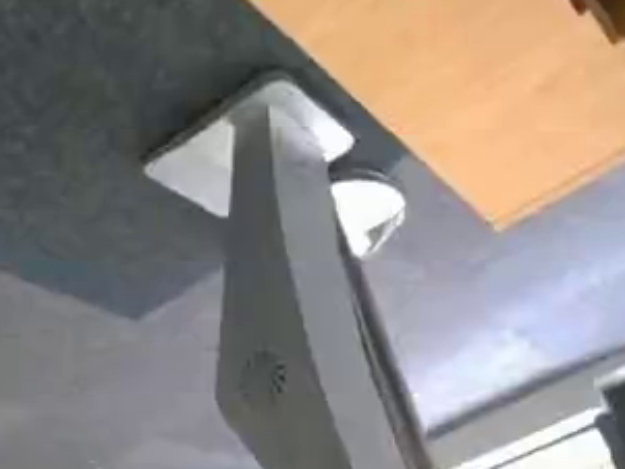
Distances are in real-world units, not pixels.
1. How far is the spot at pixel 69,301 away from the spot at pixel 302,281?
The distance is about 0.759 metres.
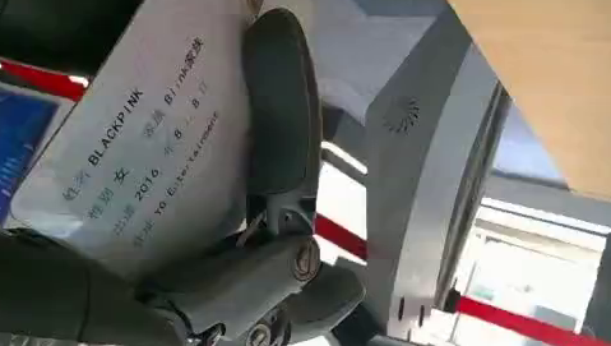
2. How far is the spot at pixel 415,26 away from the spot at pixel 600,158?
The distance is about 1.597 metres.
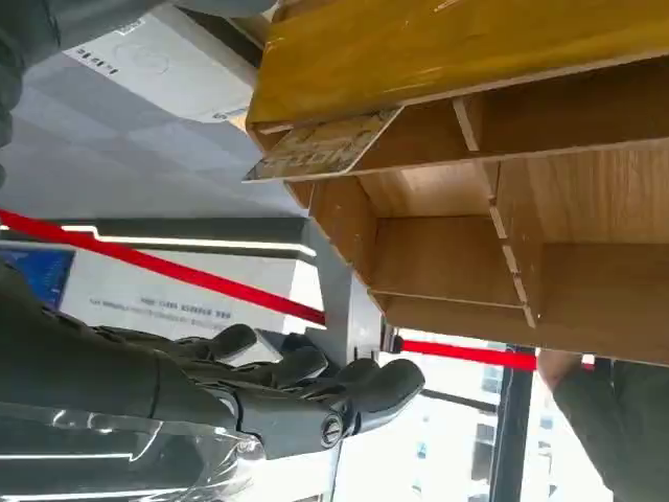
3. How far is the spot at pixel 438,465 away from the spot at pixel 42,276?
The distance is about 4.490 metres.
